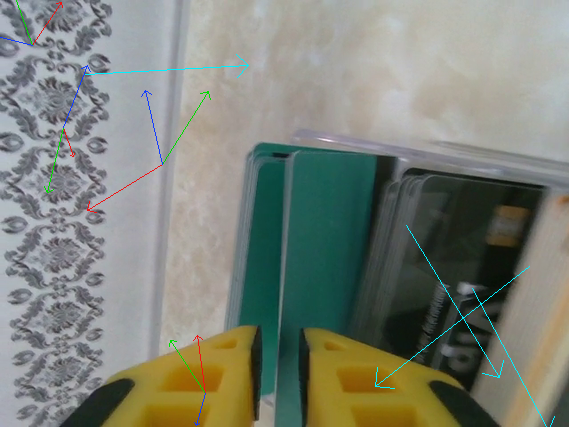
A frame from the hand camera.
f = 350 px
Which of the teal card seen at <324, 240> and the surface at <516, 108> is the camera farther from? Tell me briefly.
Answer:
The surface at <516, 108>, I'd say.
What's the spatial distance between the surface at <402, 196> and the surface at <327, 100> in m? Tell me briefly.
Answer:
It comes to 0.100 meters.
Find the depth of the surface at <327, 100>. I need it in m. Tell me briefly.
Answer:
0.172 meters from the camera.
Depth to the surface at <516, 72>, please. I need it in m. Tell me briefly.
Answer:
The surface at <516, 72> sits about 0.119 meters away.
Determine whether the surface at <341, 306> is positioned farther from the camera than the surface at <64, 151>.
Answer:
Nope
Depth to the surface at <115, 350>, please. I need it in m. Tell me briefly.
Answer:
Maybe 0.346 meters.
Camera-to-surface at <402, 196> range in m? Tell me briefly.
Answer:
The depth is 0.087 meters.
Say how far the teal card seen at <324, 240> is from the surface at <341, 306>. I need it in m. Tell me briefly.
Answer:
The distance is about 0.021 meters.
